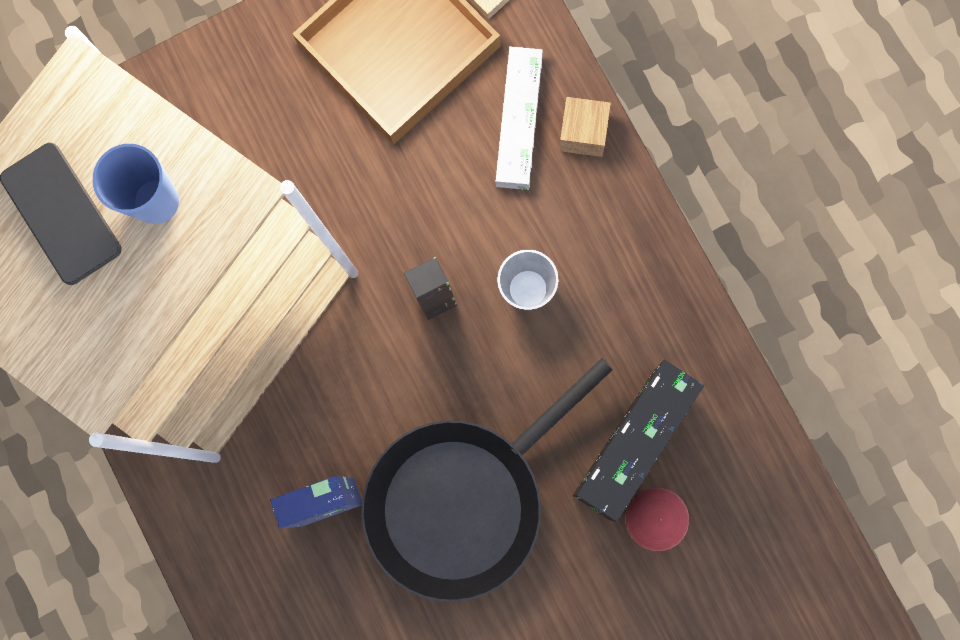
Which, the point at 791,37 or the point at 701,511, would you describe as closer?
the point at 701,511

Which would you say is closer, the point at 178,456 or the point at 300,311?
the point at 178,456

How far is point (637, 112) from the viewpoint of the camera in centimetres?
270.2

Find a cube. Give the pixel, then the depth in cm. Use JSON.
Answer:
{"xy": [584, 126], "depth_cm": 185.8}

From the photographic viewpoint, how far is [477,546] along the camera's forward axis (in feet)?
6.049

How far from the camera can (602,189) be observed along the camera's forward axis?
1.908 metres

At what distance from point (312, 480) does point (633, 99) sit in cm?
119.3

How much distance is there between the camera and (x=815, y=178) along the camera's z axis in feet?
8.762

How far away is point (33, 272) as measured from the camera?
54.61 inches

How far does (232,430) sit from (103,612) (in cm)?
92.6

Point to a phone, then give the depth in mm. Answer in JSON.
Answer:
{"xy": [60, 213], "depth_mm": 1386}

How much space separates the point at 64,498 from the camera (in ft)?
8.663

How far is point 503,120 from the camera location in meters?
1.890

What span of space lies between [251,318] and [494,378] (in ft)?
1.173

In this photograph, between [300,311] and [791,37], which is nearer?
[300,311]

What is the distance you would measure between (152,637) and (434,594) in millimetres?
1006

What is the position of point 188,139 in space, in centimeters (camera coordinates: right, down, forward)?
(-30.0, -18.6, 140.0)

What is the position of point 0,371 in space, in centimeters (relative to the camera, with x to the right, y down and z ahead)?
(-94.6, 10.2, 267.9)

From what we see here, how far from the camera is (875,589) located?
182.1cm
